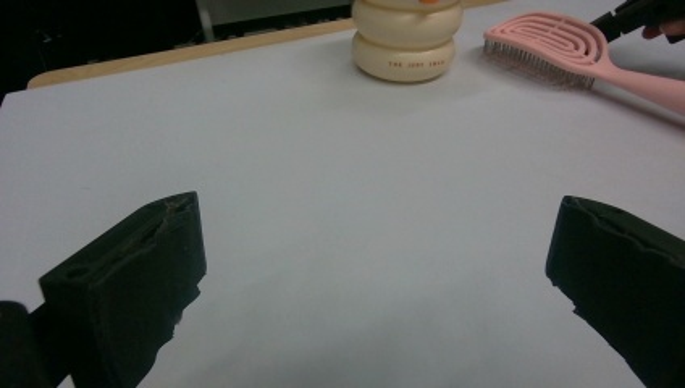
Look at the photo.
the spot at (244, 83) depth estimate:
33.8 cm
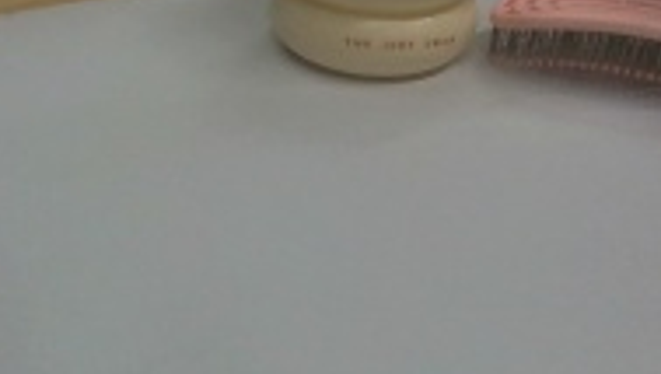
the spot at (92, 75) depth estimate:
35.5 cm
